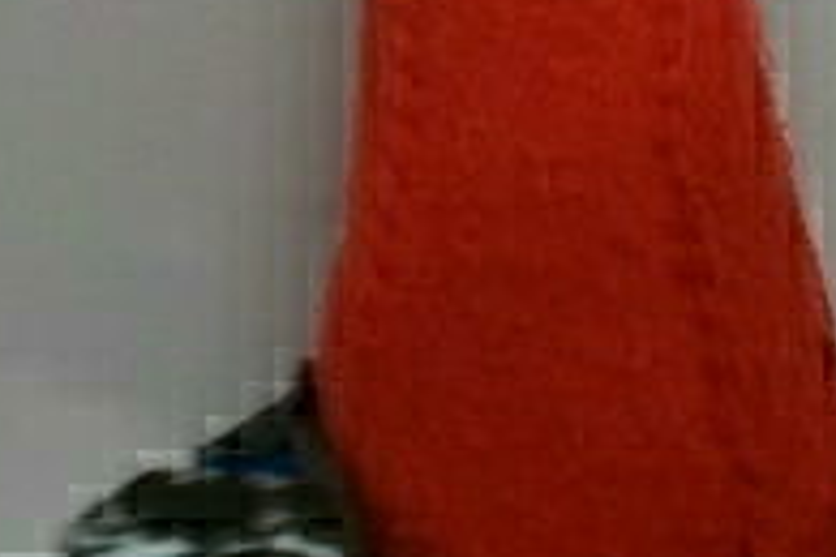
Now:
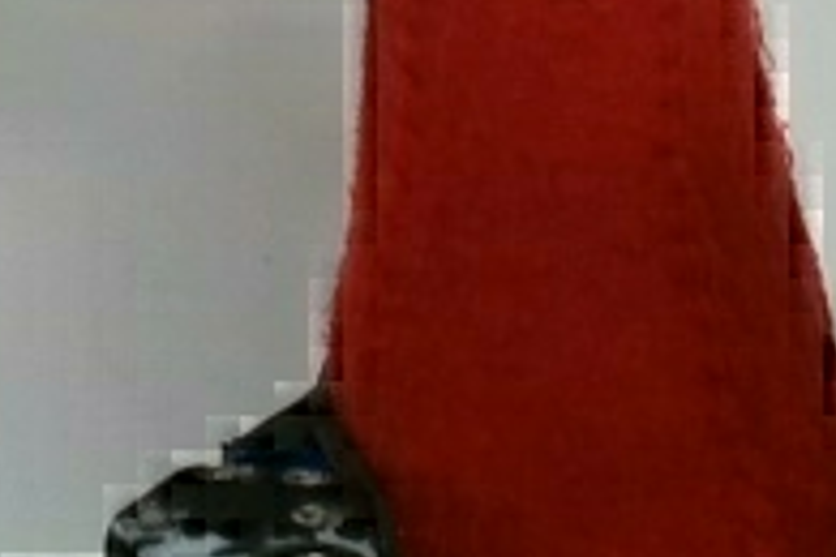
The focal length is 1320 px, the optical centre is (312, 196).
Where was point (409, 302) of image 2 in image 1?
moved
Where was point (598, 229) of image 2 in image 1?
moved
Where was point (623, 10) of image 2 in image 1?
moved
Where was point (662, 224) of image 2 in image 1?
moved
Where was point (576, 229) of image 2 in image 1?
moved
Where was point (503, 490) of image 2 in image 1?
moved
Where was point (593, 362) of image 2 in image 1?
moved
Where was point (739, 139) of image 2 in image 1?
moved
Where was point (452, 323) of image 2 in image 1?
moved
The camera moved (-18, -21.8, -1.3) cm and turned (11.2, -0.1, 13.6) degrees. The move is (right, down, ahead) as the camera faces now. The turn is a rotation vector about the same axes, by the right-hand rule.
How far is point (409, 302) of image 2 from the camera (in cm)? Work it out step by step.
In image 1: it moved, so can't triangulate
Depth: about 14.3 cm
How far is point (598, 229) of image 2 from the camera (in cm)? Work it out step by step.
In image 1: it moved, so can't triangulate
Depth: about 14.0 cm
